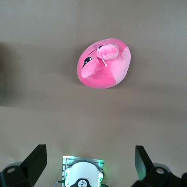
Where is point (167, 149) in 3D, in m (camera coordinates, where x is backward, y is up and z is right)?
(-0.666, -0.257, 0.340)

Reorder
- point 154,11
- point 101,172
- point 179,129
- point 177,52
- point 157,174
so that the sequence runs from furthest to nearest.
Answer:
point 101,172
point 179,129
point 177,52
point 154,11
point 157,174

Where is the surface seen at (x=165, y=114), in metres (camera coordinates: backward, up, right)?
(-0.610, -0.089, 0.300)

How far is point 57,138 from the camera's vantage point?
686 mm

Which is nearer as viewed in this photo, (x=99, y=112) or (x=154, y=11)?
(x=154, y=11)

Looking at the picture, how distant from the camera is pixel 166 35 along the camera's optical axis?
0.511m

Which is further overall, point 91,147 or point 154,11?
point 91,147

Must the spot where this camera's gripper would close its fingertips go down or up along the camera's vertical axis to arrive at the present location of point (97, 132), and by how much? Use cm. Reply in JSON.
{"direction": "down", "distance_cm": 11.2}

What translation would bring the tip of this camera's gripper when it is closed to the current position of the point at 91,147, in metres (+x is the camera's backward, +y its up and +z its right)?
(-0.527, -0.189, -0.007)

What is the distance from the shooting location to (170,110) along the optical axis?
60.3cm

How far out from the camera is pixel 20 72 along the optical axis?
596mm

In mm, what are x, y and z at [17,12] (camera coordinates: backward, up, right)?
(-526, 276, -257)

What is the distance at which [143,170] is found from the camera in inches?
4.65

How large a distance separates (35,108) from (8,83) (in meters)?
0.140

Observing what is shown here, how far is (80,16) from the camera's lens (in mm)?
514

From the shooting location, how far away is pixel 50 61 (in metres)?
0.574

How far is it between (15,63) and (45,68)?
115mm

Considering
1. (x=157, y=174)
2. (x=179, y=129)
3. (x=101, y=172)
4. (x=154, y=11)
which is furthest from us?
(x=101, y=172)

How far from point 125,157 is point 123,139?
0.102 meters

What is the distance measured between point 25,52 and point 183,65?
1.926ft

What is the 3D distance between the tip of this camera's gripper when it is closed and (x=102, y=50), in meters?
0.257

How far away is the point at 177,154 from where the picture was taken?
670mm

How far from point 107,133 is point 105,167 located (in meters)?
0.196

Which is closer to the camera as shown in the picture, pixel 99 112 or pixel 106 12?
pixel 106 12

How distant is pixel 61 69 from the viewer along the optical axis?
58.0cm

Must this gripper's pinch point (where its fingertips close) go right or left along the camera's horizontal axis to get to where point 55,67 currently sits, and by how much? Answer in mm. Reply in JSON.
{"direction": "left", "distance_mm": 141}

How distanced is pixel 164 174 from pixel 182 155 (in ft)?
2.361
